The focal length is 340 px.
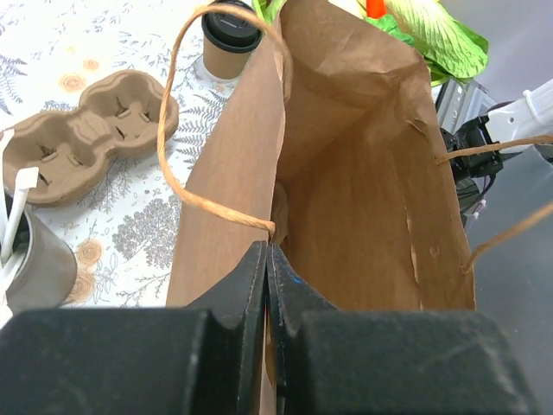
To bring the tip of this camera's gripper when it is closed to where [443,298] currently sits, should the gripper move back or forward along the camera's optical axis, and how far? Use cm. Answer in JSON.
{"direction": "forward", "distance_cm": 7.7}

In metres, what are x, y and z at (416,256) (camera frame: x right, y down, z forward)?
(0.109, 0.034, 0.250)

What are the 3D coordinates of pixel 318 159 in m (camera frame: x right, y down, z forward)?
(0.051, -0.054, 0.356)

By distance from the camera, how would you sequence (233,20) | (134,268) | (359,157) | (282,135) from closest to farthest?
(282,135)
(359,157)
(134,268)
(233,20)

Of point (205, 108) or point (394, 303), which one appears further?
point (205, 108)

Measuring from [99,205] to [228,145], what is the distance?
0.304 m

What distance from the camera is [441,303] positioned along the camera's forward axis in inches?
8.97

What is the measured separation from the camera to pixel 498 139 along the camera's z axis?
48.7 cm

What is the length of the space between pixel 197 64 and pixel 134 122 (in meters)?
0.166

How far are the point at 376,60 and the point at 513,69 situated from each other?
0.656 m

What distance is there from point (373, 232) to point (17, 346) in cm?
27.9

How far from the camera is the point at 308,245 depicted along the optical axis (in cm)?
35.8

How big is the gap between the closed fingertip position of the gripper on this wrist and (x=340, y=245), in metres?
0.181

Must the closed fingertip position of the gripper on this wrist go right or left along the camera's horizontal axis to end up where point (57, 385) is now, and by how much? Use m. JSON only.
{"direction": "left", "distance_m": 0.017}

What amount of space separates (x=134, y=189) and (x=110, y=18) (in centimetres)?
29.7

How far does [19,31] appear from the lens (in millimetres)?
482

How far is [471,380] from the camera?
0.029 meters

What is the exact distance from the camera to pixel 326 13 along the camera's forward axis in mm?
234

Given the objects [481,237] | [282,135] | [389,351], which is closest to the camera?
[389,351]

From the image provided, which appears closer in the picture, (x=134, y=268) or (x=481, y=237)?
(x=134, y=268)

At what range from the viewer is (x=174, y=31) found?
56.4 centimetres

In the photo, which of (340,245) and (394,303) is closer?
(394,303)

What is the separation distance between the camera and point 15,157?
0.385m

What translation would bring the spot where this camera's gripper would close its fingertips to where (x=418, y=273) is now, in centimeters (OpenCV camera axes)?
(11.0, 2.8, 9.7)

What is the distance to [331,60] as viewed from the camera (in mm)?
258

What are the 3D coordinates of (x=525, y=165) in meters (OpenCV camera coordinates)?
(0.560, -0.098, 0.732)

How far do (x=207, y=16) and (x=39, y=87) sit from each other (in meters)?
0.254
